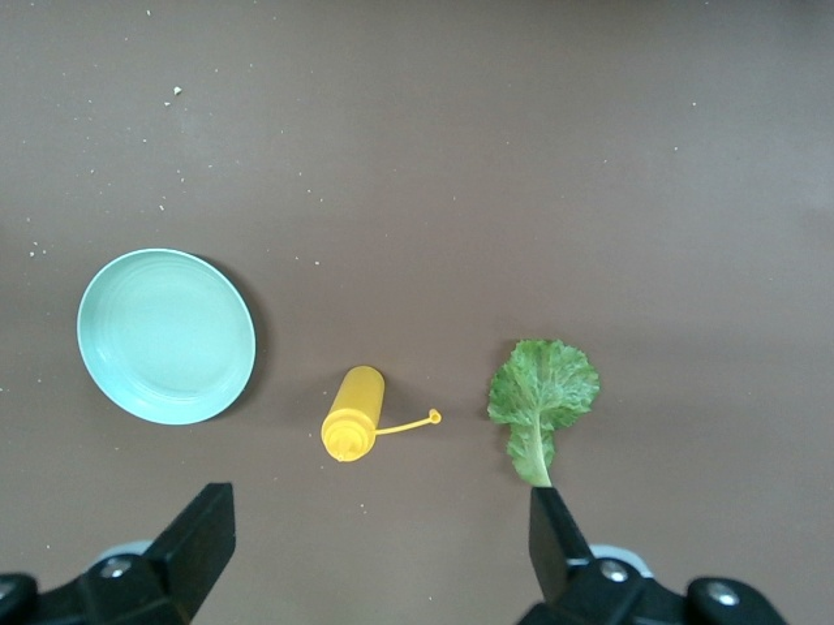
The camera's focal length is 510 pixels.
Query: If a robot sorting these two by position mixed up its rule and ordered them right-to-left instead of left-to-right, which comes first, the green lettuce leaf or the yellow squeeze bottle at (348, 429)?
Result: the green lettuce leaf
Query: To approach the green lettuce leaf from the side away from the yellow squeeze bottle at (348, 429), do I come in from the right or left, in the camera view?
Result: right
